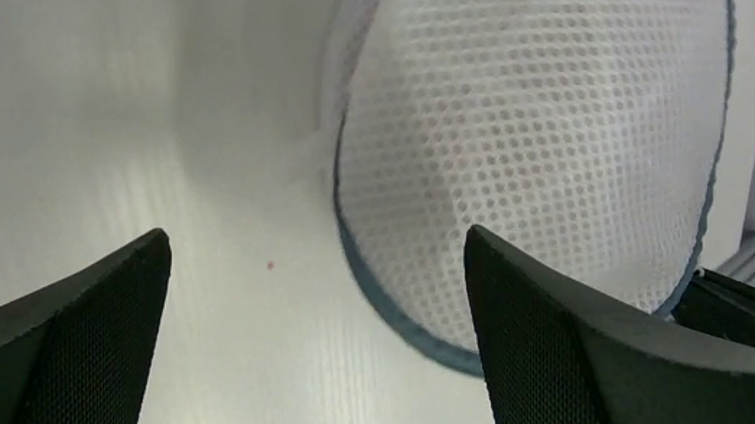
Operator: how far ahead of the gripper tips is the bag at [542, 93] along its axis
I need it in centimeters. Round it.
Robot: 4
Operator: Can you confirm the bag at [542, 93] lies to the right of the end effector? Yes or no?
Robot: Yes.
